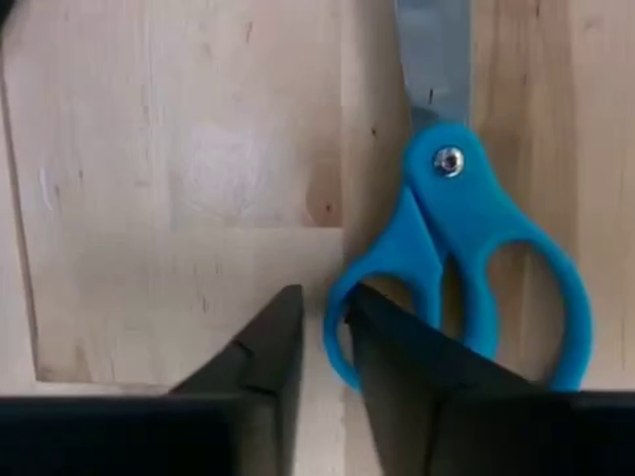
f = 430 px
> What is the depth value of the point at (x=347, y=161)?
~3.1 inches
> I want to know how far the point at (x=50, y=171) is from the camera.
~3.4 inches
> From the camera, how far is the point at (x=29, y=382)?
~3.8 inches
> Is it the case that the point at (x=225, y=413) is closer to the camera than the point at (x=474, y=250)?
yes
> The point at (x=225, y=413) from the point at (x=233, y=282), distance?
~2.0 inches
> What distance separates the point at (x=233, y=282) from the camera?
~3.4 inches
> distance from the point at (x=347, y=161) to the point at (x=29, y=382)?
~3.5 inches
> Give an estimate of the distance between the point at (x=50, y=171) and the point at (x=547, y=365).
~4.2 inches
